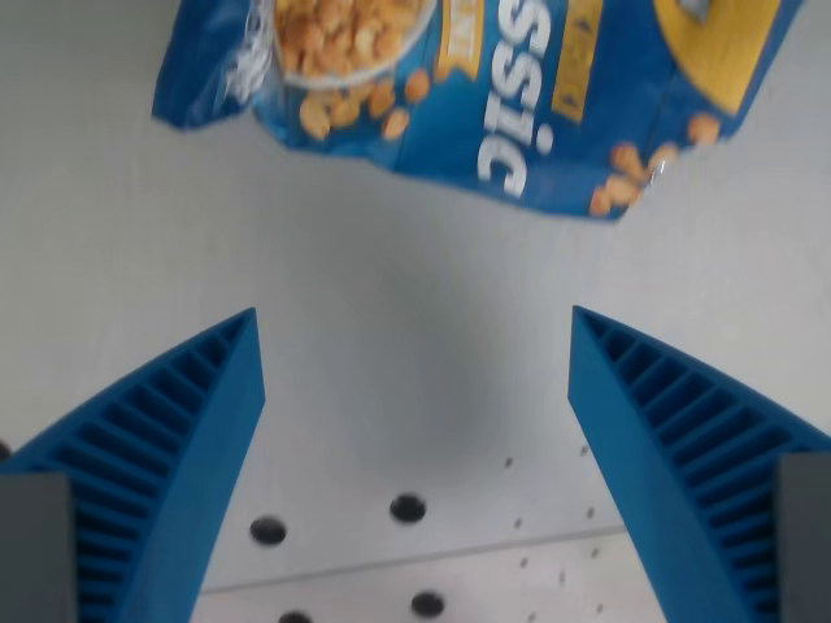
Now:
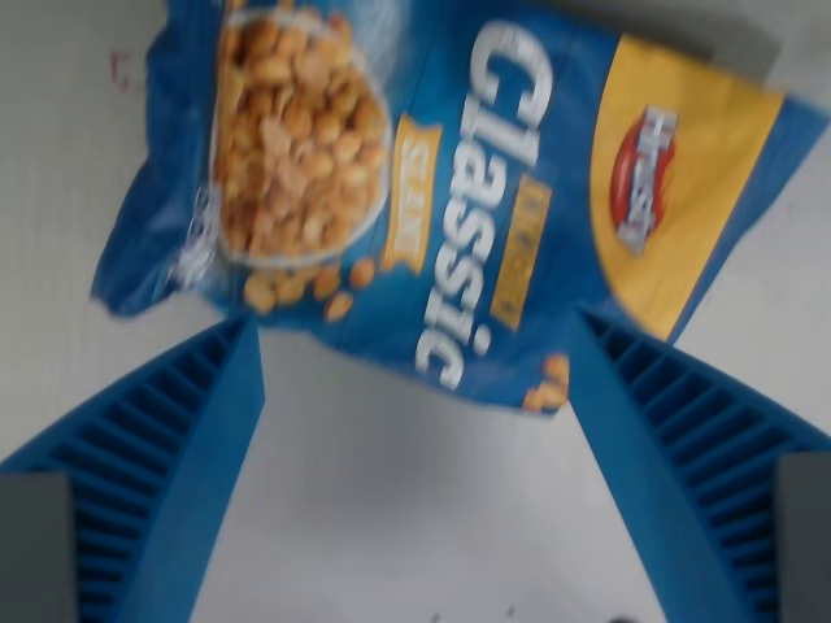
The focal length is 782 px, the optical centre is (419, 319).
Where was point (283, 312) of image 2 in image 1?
[340, 135]
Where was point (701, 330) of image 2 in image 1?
[766, 125]
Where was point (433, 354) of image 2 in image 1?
[494, 162]
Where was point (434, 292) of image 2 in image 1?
[492, 96]
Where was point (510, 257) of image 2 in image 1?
[569, 46]
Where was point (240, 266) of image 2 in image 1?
[295, 87]
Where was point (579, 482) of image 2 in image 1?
[648, 304]
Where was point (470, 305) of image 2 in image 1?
[530, 104]
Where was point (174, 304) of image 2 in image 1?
[231, 139]
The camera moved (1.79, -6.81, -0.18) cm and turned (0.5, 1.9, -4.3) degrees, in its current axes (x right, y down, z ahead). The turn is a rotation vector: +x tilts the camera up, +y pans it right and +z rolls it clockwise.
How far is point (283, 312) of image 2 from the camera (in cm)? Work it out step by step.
In image 1: (340, 135)
Lens distortion: small
Corrected for the turn = (340, 135) rotated by (-0.5, -1.9, 4.3) degrees = (328, 135)
Disparity in y = 135 - 312 = -177 px
Pixels from centre = 135 - 319 = -184 px
Depth = (focal length * move down - pixels from centre * move ahead) / disparity = (782 * (-6.81) - (-184) * (-0.18)) / (-177) = (-5325.42 - 33.12) / (-177) = -5358.54 / (-177) = 30.3 cm
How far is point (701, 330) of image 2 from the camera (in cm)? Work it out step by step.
In image 1: (766, 125)
Lens distortion: small
Corrected for the turn = (766, 125) rotated by (-0.5, -1.9, 4.3) degrees = (748, 160)
Disparity in y = 160 - 330 = -170 px
Pixels from centre = 160 - 319 = -159 px
Depth = (focal length * move down - pixels from centre * move ahead) / disparity = (782 * (-6.81) - (-159) * (-0.18)) / (-170) = (-5325.42 - 28.62) / (-170) = -5354.04 / (-170) = 31.5 cm
